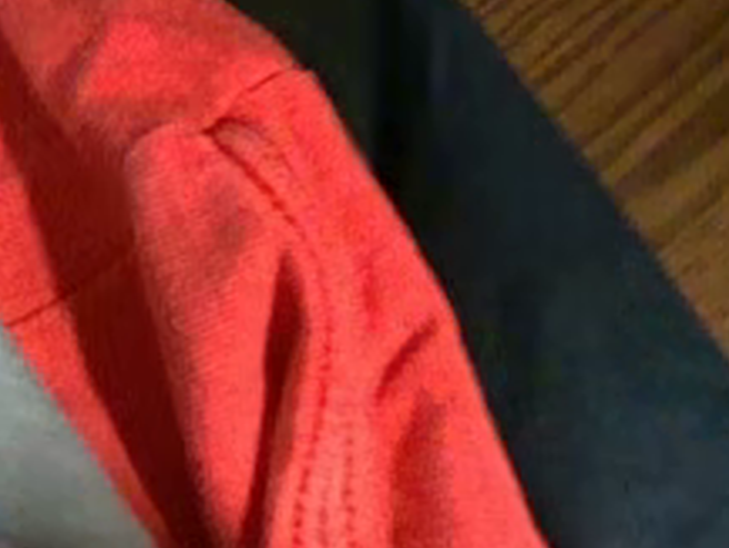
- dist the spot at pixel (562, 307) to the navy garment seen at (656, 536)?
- Approx. 3.1 centimeters
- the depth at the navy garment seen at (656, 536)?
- Approx. 14.3 centimeters
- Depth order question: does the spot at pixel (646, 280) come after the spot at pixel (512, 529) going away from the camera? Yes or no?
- Yes
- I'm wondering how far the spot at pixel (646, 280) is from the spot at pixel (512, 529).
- Approx. 4.4 centimeters
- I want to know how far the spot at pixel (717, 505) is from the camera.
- Approx. 14.8 centimeters
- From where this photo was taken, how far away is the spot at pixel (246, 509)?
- Approx. 12.6 centimeters
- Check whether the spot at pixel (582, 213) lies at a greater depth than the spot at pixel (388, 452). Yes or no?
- Yes
